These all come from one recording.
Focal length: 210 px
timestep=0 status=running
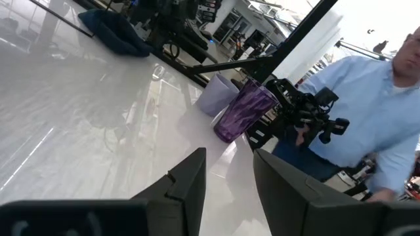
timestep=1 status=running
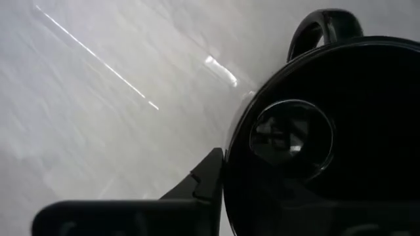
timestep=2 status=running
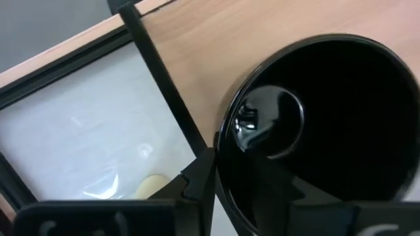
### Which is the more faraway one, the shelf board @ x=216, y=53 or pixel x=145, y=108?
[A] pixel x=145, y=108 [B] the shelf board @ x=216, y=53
A

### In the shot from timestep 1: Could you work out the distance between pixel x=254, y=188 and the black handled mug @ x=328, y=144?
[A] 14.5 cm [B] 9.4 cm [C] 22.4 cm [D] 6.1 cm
B

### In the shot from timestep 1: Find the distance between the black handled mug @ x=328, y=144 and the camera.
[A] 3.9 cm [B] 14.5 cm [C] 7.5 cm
B

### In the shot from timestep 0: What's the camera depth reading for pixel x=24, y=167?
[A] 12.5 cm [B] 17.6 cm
B

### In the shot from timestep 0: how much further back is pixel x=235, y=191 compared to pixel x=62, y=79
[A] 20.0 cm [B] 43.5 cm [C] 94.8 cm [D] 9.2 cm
D

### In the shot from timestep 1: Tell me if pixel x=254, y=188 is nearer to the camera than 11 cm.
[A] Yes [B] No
A

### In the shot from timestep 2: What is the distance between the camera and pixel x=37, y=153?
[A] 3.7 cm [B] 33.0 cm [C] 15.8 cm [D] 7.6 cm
B

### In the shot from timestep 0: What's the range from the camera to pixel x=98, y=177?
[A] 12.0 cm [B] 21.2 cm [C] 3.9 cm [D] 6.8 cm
B

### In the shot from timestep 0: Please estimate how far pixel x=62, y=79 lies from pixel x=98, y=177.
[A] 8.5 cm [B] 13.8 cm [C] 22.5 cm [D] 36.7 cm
B

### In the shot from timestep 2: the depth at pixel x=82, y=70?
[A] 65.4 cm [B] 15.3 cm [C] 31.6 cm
C

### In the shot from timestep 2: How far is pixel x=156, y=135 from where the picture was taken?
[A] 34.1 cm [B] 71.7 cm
A

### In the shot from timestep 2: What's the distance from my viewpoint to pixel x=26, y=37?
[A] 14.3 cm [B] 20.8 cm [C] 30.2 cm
C

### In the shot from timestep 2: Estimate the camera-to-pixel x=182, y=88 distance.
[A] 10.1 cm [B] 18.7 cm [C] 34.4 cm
B

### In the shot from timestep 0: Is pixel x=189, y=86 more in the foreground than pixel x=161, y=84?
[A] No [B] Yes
A

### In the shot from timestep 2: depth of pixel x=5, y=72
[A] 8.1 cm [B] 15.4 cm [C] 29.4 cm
C

